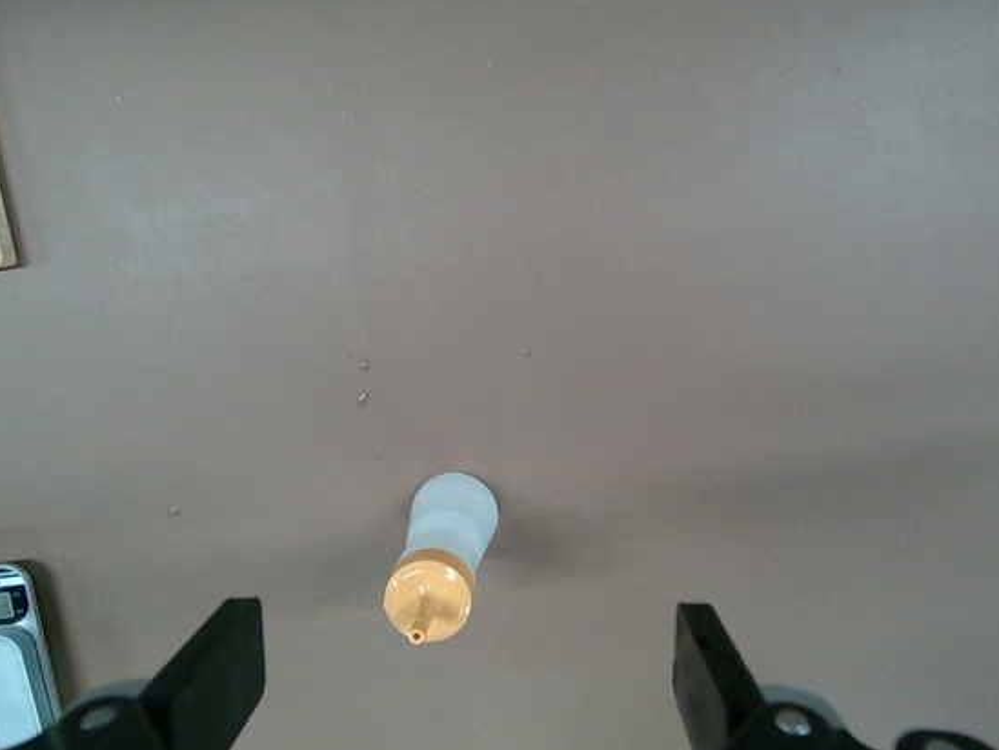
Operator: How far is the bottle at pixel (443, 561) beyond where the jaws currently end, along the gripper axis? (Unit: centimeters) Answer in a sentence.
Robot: Depth-wise, along the approach, the bottle at pixel (443, 561) lies in front of the fingers by 24.4 cm.
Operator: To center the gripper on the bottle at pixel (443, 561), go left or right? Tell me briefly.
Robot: The bottle at pixel (443, 561) lies to the gripper's left.
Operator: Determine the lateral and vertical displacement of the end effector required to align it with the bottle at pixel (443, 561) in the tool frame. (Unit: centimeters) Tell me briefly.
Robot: Go 3.3 cm to the left and 8.7 cm down.
